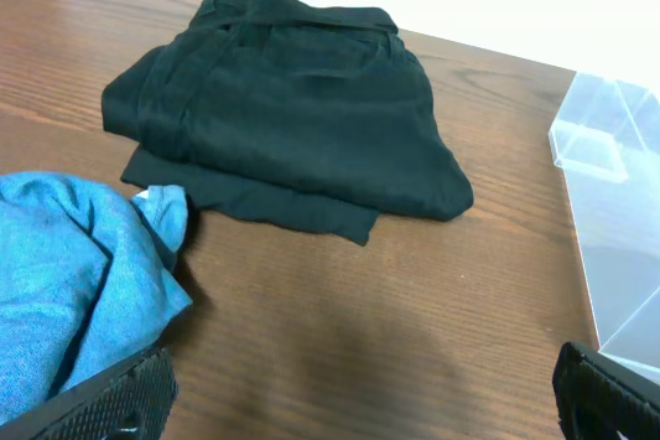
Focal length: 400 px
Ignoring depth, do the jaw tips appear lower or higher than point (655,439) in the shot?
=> higher
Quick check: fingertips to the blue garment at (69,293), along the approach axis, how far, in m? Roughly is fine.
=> approx. 0.06m
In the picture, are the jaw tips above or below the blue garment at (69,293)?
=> below
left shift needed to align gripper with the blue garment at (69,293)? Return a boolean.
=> true
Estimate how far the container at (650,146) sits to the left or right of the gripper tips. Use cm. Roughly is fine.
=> right 18cm
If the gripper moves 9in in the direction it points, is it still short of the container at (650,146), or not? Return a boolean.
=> false
